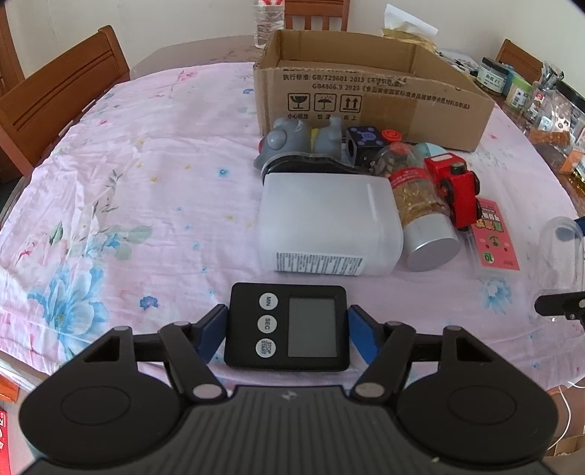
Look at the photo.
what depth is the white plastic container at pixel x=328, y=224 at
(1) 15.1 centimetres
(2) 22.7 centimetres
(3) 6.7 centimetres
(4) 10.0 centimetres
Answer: 1
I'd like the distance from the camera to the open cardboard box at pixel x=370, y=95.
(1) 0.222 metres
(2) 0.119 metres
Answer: 1
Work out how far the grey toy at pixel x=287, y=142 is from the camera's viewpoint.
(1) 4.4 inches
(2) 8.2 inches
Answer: 2
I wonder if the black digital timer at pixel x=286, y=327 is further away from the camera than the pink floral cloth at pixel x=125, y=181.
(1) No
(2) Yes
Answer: 1
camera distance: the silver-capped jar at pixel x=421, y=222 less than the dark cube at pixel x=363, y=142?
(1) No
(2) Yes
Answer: 2
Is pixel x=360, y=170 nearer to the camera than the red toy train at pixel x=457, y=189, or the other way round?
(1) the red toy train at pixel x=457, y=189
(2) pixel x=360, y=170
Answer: 1
